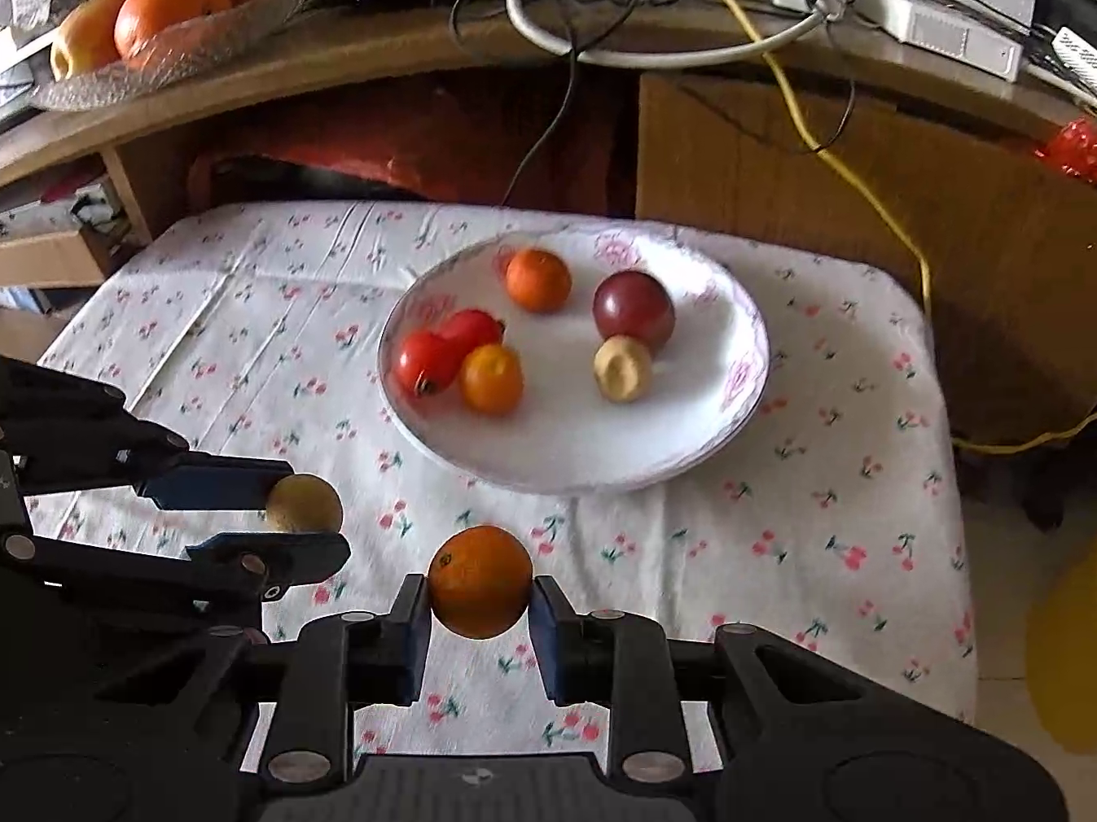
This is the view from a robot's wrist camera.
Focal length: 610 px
With a gradient filter shading the lower part of the frame, which of the orange at (480, 573) or the smooth red tomato at (426, 367) receives heavier shading?
Answer: The orange.
In a nearest-first ordering of the smooth red tomato at (426, 367) and the orange at (480, 573) by distance from the camera, would placing the orange at (480, 573) first be correct or wrong?
Answer: Correct.
Suppose one were moved onto the camera's line of sight to the other, both keeping their distances. Which of the smooth red tomato at (426, 367) or the orange at (480, 573) would be blocked?
Answer: The smooth red tomato.
